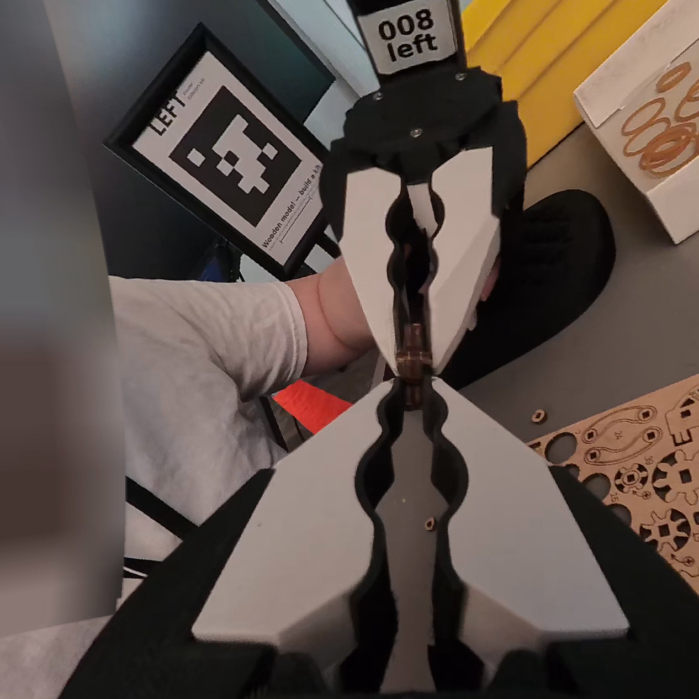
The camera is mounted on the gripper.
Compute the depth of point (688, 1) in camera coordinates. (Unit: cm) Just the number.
29.3
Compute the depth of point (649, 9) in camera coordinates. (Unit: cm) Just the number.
31.9
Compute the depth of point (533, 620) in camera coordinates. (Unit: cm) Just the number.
5.6
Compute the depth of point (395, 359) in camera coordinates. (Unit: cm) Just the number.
14.9
